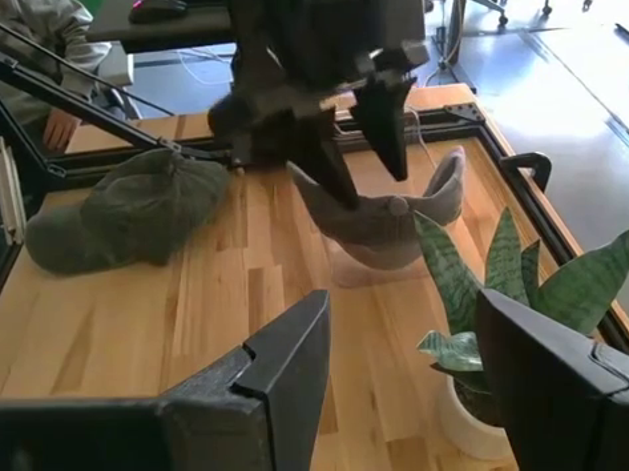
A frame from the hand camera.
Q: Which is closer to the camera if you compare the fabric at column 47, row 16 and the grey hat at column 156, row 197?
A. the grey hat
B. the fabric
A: A.
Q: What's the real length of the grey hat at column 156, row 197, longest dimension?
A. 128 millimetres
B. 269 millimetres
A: B.
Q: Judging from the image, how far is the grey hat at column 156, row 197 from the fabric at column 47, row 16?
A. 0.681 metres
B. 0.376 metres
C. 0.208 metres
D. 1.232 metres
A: D.
